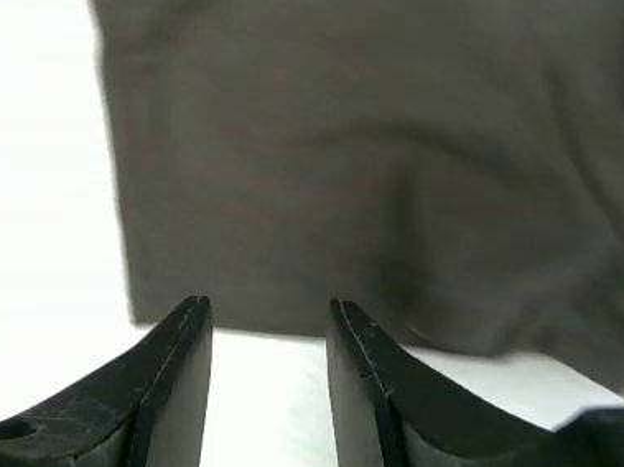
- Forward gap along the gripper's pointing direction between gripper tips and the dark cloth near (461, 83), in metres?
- 0.078 metres
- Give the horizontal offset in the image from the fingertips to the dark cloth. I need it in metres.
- right by 0.062 metres
